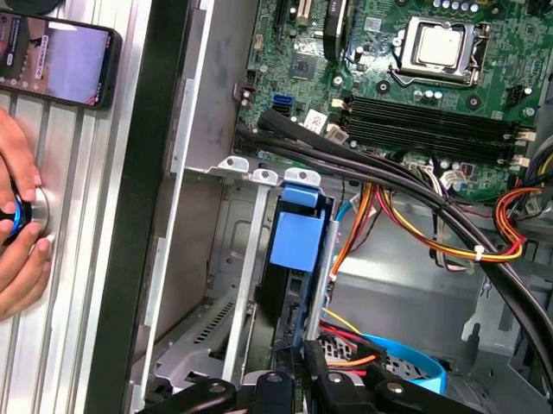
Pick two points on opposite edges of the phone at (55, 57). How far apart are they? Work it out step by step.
Real span ≈ 7.9 cm
Edge pixels: (49, 99), (62, 20)
Span in pixels = √((62 - 49)² + (99 - 20)²) = 80 px
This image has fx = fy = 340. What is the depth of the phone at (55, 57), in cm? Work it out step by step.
Depth = focal length · real span / span in pixels = 340 · 7.9 / 80 = 33.6 cm
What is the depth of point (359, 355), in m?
0.177
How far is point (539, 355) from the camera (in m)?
0.187
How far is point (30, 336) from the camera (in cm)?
36.9
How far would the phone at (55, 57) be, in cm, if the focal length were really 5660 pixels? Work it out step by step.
Depth = focal length · real span / span in pixels = 5660 · 7.9 / 80 = 558.9 cm
